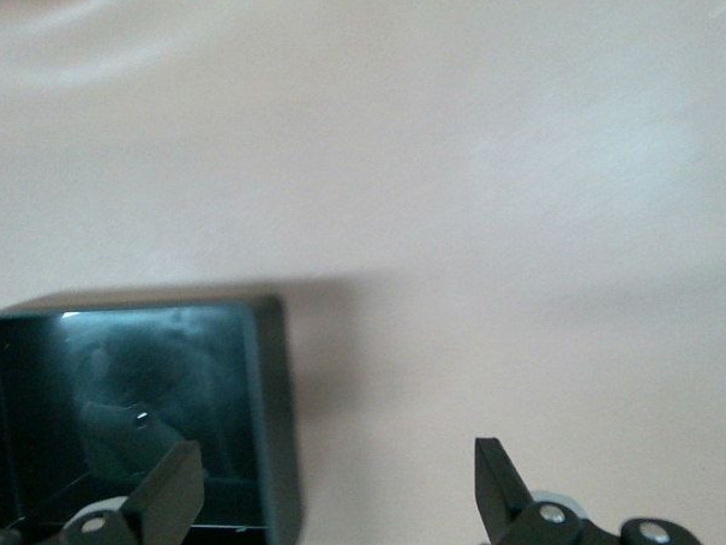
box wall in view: YES
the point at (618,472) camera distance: 15 in
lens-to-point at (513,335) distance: 15 in
